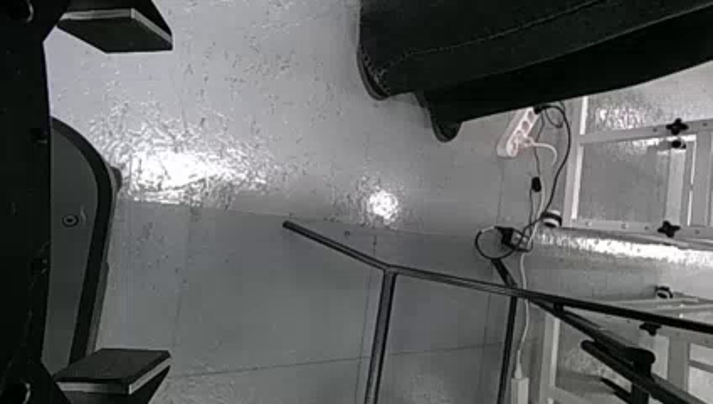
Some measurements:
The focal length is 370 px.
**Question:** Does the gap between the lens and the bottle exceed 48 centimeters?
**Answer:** I'd need a view that shows the bottle, and this one doesn't.

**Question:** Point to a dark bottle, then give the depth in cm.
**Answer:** I'd need a view that shows the dark bottle, and this one doesn't.

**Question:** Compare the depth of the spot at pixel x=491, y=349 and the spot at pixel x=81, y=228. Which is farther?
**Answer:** the spot at pixel x=491, y=349

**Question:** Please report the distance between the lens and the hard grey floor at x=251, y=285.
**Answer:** roughly 70.0 centimeters

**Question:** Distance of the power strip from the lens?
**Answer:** roughly 103.5 centimeters

